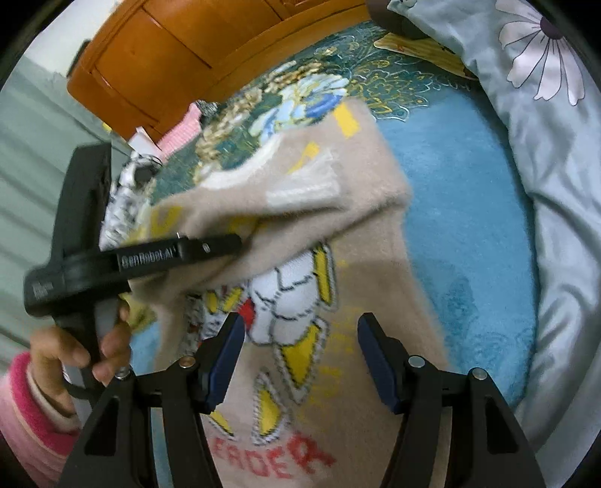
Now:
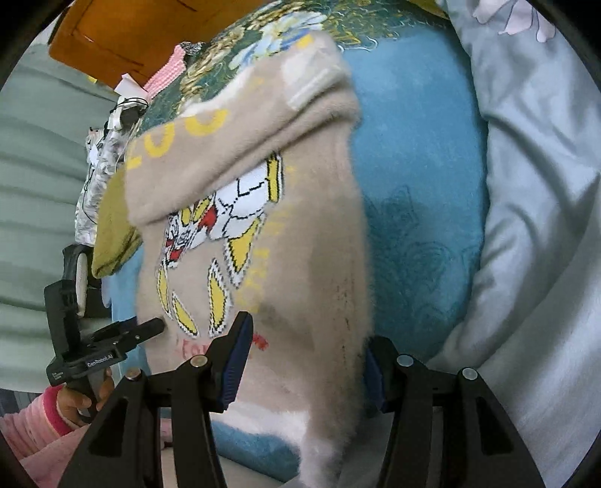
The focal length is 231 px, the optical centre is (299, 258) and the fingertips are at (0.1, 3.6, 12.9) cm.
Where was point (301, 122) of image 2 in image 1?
[351, 209]
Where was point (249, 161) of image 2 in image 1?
[288, 249]
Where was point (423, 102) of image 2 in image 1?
[467, 180]
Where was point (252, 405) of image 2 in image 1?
out of view
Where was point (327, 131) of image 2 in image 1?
[381, 220]
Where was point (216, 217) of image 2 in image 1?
[254, 313]
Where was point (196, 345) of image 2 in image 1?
[235, 447]
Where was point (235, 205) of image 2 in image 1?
[278, 302]
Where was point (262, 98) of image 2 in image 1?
[299, 177]
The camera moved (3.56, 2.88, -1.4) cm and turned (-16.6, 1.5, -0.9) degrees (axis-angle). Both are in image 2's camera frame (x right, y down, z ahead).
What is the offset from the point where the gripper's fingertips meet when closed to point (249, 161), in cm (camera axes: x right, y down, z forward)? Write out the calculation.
In image 1: (288, 249)
Lens distortion: too large to triangulate
Depth by eye ≈ 18.9 cm
Right of the camera ≈ -4.4 cm
Down from the camera ≈ -8.5 cm
Offset = (right, down, depth) - fingertips = (-4.4, -8.5, 18.9) - (0.1, 3.6, 12.9) = (-4.5, -12.1, 6.0) cm
Between the fingers? no
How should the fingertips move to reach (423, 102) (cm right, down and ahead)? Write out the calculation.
In image 1: (467, 180)
Lens distortion: too large to triangulate
Depth by eye ≈ 14.2 cm
Right of the camera ≈ 10.6 cm
Down from the camera ≈ -13.3 cm
Offset = (right, down, depth) - fingertips = (10.6, -13.3, 14.2) - (0.1, 3.6, 12.9) = (10.5, -16.9, 1.3) cm
Between the fingers? no
